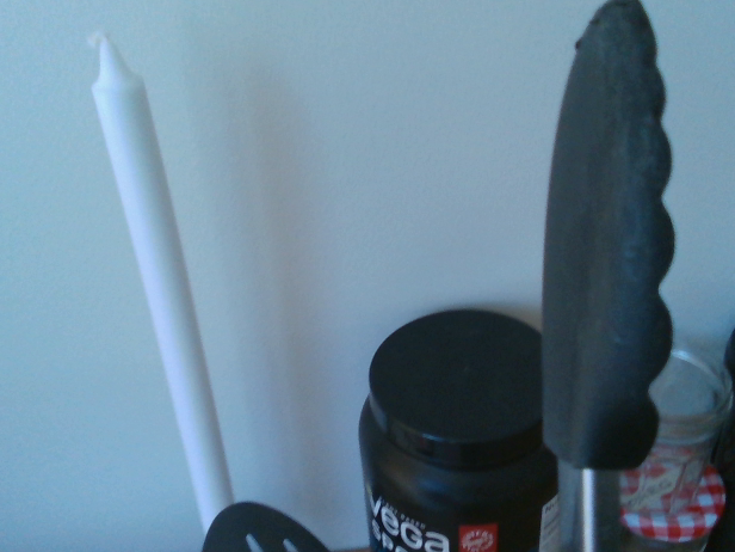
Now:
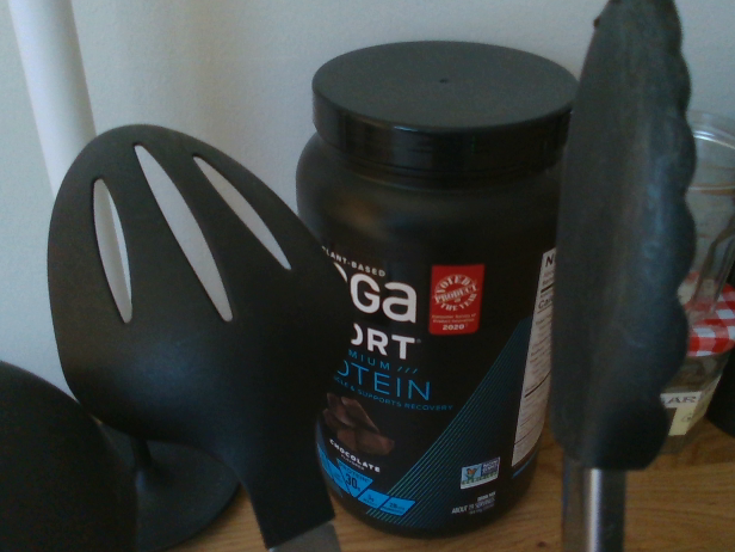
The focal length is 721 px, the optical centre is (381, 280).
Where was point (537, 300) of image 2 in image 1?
[541, 534]
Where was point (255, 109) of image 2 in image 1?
[323, 362]
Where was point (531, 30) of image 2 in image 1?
[533, 296]
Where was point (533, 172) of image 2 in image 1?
[531, 454]
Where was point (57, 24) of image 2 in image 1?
[191, 375]
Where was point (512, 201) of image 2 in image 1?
[516, 477]
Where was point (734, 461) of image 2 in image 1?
out of view
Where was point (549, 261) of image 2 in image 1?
[548, 508]
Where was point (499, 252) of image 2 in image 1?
[508, 513]
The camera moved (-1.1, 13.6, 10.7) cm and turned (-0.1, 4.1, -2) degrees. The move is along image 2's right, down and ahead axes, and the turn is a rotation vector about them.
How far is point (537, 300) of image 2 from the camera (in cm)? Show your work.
Match in image 1: (541, 534)
Lens distortion: small
With the camera's turn undone = (541, 534) rotated by (0.1, -4.1, 2) degrees = (479, 534)
Disparity in y = 534 - 300 = 234 px
Pixels from centre = 534 - 280 = 254 px
Depth = (focal length * move down - pixels from centre * move ahead) / disparity = (721 * 13.6 - 254 * 10.7) / 234 = (9805.6 - 2717.8) / 234 = 7087.8 / 234 = 30.3 cm
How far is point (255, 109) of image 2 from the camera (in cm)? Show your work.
Match in image 1: (323, 362)
Lens distortion: small
With the camera's turn undone = (323, 362) rotated by (0.1, -4.1, 2) degrees = (268, 358)
Disparity in y = 358 - 109 = 249 px
Pixels from centre = 358 - 280 = 78 px
Depth = (focal length * move down - pixels from centre * move ahead) / disparity = (721 * 13.6 - 78 * 10.7) / 249 = (9805.6 - 834.6) / 249 = 8971 / 249 = 36.0 cm
